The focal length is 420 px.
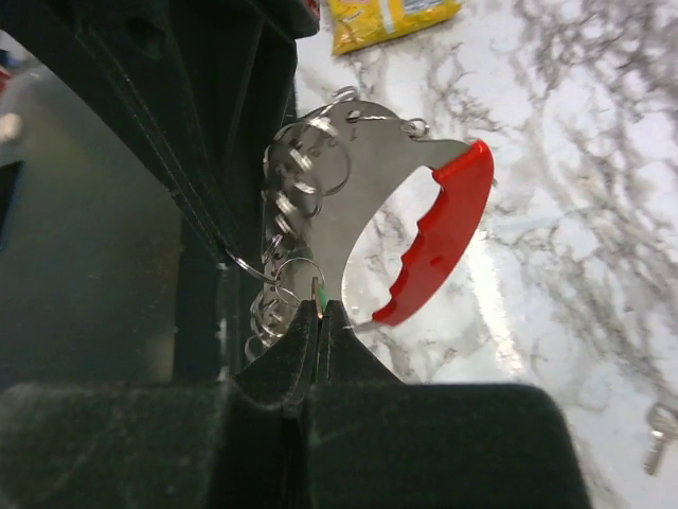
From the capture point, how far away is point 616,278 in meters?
0.35

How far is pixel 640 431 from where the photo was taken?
0.31 meters

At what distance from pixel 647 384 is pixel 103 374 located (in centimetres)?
52.6

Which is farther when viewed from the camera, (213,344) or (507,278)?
(213,344)

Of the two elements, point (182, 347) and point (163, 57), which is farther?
point (182, 347)

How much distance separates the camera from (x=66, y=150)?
66.1cm

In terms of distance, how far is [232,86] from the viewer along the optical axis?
0.13 metres

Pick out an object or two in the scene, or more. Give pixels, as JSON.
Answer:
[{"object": "keyring", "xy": [344, 94]}]

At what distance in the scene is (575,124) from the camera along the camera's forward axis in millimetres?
426

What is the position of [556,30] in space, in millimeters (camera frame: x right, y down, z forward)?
(253, -266, 483)

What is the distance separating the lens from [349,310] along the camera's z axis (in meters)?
0.41

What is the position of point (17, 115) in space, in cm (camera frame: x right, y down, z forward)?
(-59.3, -25.9, 75.2)

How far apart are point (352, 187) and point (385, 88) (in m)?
0.42

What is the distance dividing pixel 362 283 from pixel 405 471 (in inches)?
15.42

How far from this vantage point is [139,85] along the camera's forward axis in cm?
10.5

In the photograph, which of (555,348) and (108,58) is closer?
(108,58)

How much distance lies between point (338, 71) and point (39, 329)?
20.02 inches

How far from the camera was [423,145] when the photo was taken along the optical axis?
0.14 m
